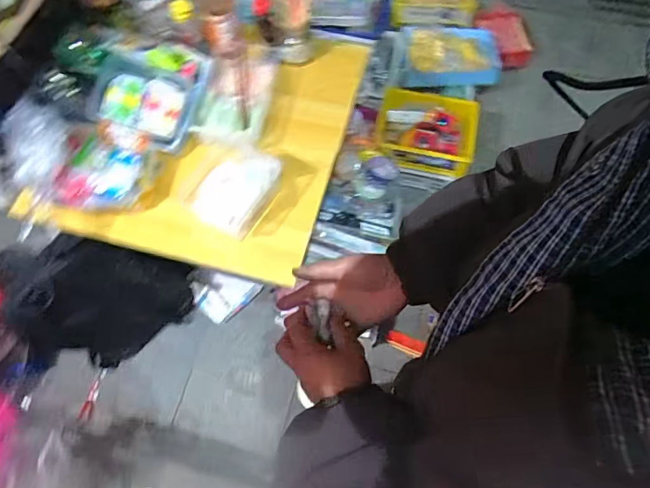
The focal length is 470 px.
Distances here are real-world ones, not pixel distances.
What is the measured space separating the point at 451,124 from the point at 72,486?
1.323 metres

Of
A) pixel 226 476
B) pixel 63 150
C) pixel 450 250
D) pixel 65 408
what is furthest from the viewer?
pixel 65 408

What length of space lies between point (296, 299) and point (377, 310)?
0.096 meters

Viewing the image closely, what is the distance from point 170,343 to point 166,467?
1.105 ft

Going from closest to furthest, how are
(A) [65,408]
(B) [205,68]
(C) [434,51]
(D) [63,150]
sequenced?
(D) [63,150] → (B) [205,68] → (A) [65,408] → (C) [434,51]

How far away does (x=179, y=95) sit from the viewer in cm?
91.6

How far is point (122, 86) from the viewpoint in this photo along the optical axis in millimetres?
887

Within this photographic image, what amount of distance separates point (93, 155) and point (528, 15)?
1505mm

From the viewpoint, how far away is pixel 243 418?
4.339 feet

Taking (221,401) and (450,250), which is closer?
(450,250)

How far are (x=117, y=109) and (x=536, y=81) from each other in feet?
4.351

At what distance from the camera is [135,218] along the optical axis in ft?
2.959

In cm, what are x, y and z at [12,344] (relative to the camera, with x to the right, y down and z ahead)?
(-79.6, 25.5, 119.7)

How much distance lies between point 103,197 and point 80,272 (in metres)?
0.401

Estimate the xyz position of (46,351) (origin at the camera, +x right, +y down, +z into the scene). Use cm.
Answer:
(-73.4, 28.3, 124.0)

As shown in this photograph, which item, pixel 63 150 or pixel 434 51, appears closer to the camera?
pixel 63 150

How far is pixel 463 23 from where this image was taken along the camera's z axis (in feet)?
5.356

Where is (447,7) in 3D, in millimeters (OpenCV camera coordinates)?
(429, -828, 1651)

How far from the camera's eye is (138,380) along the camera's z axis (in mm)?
1319

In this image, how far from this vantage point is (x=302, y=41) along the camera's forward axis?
0.990 m

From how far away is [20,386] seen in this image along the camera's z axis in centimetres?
122.2

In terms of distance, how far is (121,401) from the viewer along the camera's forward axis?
1.305 meters

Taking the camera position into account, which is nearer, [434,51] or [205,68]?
[205,68]
